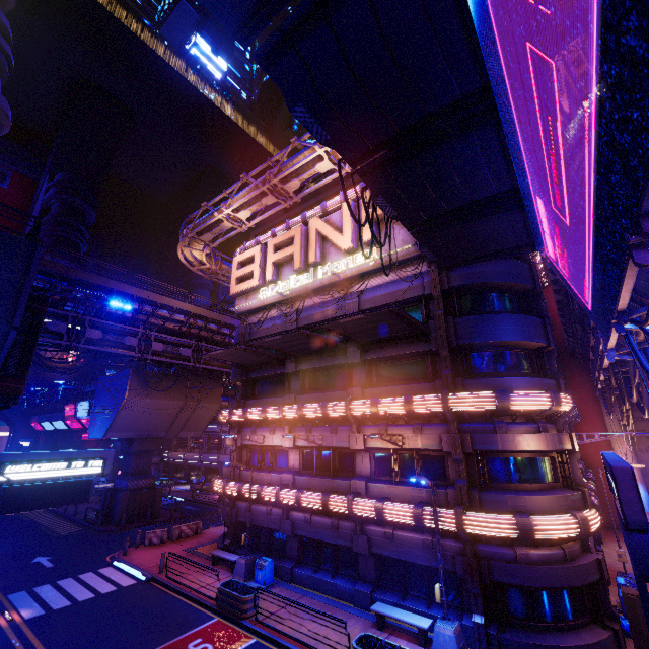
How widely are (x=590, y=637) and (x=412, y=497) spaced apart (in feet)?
23.9

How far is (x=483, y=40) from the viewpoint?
5977mm

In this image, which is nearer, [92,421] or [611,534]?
[611,534]

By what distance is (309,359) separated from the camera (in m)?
20.9

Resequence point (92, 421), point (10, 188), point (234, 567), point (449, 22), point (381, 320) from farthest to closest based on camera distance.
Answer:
point (10, 188), point (92, 421), point (234, 567), point (381, 320), point (449, 22)

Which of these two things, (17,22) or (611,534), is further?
(17,22)

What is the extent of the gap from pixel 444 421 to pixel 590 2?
14487mm

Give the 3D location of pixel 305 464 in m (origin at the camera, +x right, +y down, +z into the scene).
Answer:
(-1.16, 8.66, 20.00)

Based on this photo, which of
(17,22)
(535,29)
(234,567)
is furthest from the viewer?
(17,22)

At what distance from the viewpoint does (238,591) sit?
15.0 meters

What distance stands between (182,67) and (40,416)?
246 ft

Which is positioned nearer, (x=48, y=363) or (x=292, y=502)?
(x=292, y=502)

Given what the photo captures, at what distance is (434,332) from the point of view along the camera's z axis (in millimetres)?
16219

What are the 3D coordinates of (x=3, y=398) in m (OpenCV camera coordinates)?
(-10.52, 2.41, 10.63)

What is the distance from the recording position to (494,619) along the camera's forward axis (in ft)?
41.0

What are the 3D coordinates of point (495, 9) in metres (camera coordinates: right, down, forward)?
(2.58, -4.76, 4.91)

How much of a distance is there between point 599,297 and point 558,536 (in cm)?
934

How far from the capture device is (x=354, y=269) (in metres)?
19.2

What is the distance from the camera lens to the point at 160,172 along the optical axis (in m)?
78.6

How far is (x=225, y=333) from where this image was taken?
3403 cm

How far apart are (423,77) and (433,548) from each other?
1686 centimetres

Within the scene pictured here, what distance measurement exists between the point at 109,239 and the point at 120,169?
17481mm

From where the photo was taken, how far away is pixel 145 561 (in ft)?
68.6
